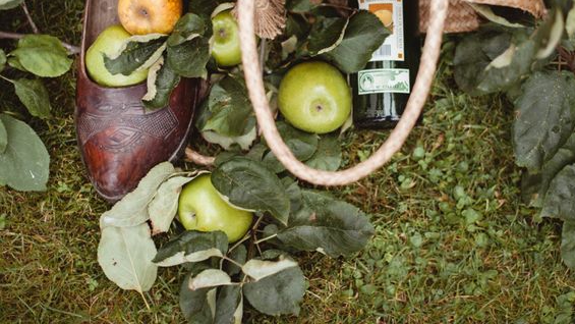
[INFO] the brown leather shoe distance from viewpoint: 95.4 cm
[INFO] dist the brown leather shoe at (124, 112) to the braided rope handle at (268, 114): 20.7 cm
[INFO] the green leaf at (544, 117) → the bottle at (387, 59) length: 16.2 cm
[INFO] the green leaf at (544, 117) depth (from camera): 91.0 cm
[INFO] the bottle at (387, 59) behind the braided rope handle at (268, 114) (depth): 13.8 cm
